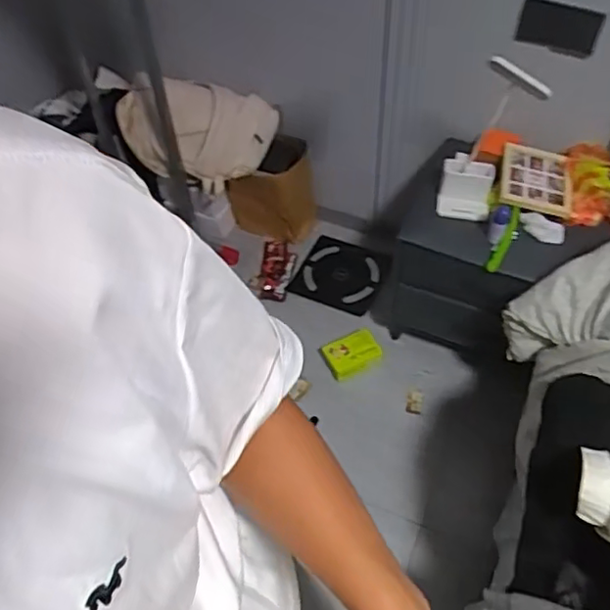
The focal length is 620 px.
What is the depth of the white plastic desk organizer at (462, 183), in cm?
152.8
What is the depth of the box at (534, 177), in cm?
153.0
